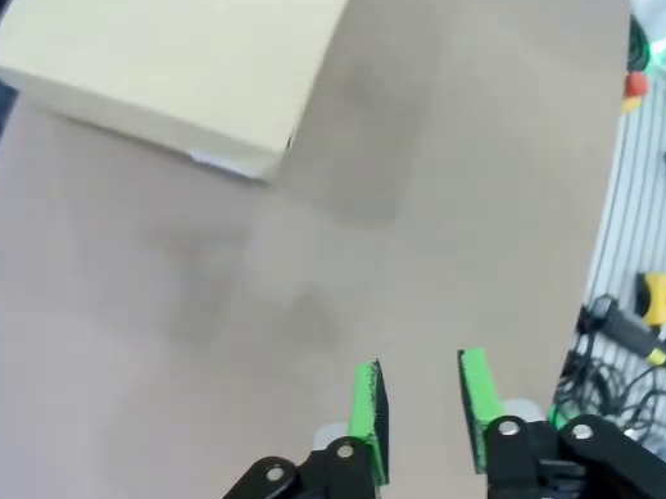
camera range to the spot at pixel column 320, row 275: 39.6 cm
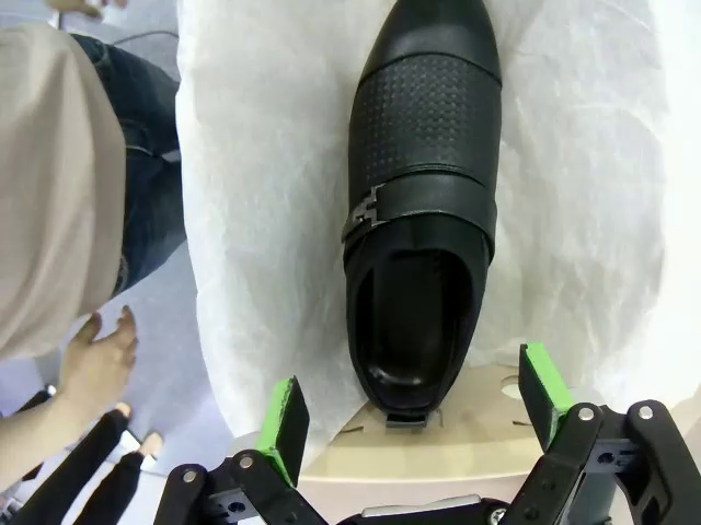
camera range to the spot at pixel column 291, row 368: 20.4 cm
